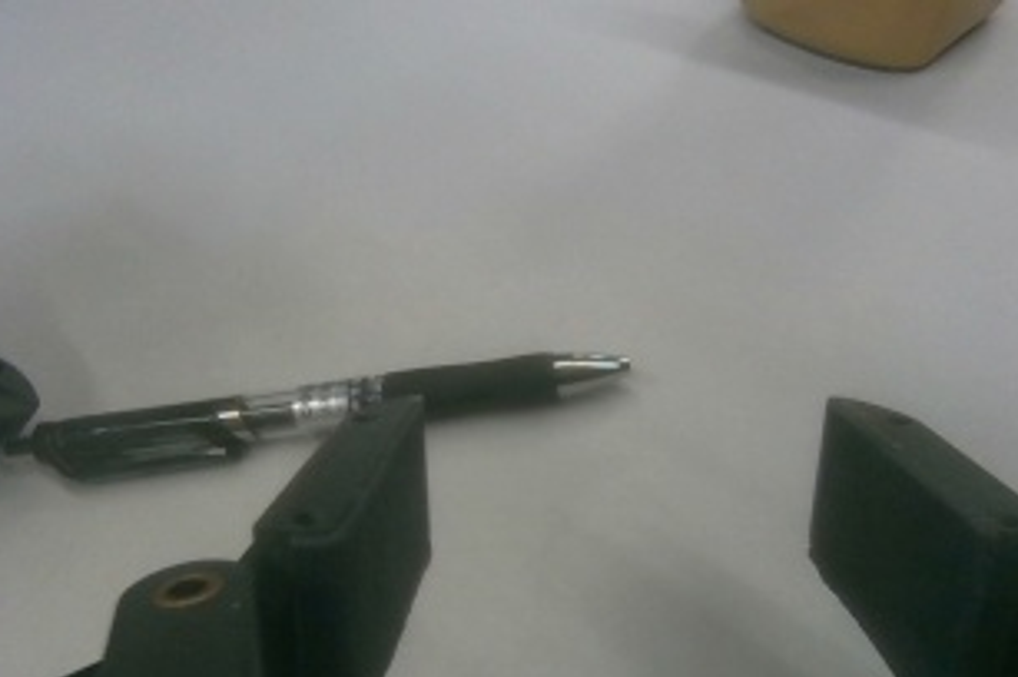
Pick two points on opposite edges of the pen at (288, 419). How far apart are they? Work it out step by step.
Physical size ~ 13.7 cm
Opposite edges: (36, 456), (626, 371)
Size in the image = sqrt((626 - 36)**2 + (456 - 371)**2) = 596 px
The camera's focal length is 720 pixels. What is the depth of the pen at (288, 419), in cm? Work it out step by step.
Distance from the camera = focal length * physical size / size in the image = 720 * 13.7 / 596 = 16.6 cm
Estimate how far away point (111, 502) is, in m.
0.17
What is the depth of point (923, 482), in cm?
7.5
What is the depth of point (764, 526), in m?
0.14
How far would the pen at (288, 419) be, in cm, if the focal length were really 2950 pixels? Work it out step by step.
Distance from the camera = focal length * physical size / size in the image = 2950 * 13.7 / 596 = 67.8 cm
